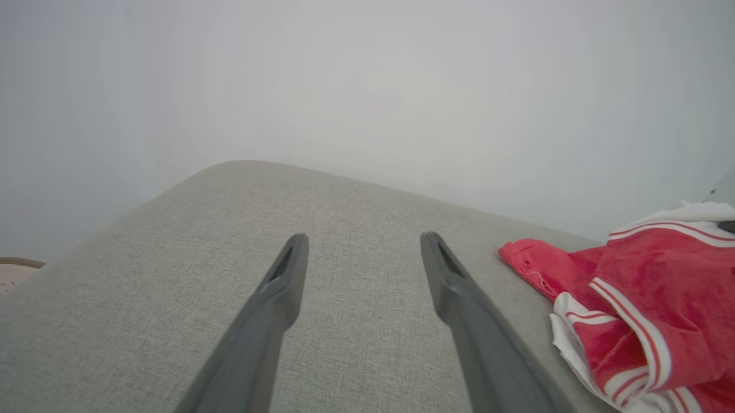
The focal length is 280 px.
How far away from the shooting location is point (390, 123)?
1.930 ft

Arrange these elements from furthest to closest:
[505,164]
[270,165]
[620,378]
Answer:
[505,164]
[270,165]
[620,378]

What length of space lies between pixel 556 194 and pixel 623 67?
278mm

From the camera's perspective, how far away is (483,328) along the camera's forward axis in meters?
0.063

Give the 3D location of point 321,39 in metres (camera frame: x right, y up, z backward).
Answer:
(-0.085, 0.293, -0.517)

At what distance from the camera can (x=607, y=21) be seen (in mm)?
481

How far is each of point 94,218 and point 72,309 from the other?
0.586 m

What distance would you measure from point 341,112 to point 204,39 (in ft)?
0.978

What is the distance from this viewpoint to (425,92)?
21.82 inches

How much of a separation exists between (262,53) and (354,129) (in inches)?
9.02

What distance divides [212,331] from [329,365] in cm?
9.9

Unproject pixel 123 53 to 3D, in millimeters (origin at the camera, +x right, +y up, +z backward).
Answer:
(-511, 305, -565)

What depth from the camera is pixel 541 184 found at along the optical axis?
2.092ft

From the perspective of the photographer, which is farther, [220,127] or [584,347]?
[220,127]

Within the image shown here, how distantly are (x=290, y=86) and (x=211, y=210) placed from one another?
0.320m

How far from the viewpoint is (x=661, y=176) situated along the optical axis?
610 millimetres

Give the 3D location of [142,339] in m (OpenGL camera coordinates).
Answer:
(-0.178, -0.112, -0.215)

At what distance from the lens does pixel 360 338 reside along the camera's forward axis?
23.2 centimetres

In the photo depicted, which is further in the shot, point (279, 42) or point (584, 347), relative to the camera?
point (279, 42)

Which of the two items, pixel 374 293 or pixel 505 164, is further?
pixel 505 164

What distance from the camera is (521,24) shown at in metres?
0.490

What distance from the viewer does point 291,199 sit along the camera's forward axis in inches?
15.87

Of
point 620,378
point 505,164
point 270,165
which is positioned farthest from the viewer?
point 505,164
